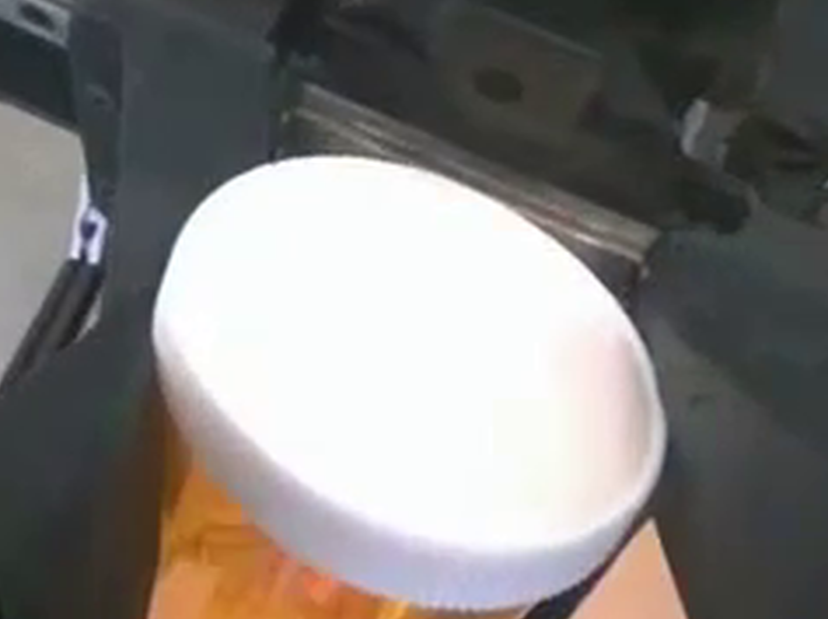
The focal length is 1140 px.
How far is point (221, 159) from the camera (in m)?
0.15
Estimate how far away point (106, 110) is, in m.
0.17
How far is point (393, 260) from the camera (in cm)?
10.1
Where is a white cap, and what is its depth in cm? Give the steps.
Location: (403, 361)
Opposite edges: (170, 266), (641, 503)
Size in the image = sqrt((641 - 170)**2 + (503 - 266)**2) = 527 px
Actual size ~ 4.3 cm
Distance from the camera = focal length * actual size / size in the image = 1140 * 4.3 / 527 = 9.3 cm
